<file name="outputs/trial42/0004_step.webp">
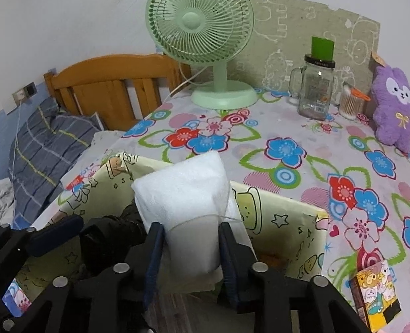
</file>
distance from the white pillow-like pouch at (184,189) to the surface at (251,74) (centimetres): 53.9
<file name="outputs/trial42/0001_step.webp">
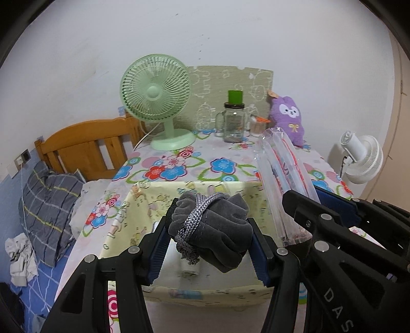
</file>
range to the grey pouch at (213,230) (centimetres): 9.0
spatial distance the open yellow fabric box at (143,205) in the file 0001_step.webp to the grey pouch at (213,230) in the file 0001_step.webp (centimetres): 17.9
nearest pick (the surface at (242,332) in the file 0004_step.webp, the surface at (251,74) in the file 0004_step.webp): surface at (242,332) in the file 0004_step.webp
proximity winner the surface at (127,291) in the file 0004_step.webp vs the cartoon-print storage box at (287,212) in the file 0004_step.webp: surface at (127,291) in the file 0004_step.webp
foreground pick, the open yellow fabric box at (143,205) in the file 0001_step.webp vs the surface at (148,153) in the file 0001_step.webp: open yellow fabric box at (143,205) in the file 0001_step.webp
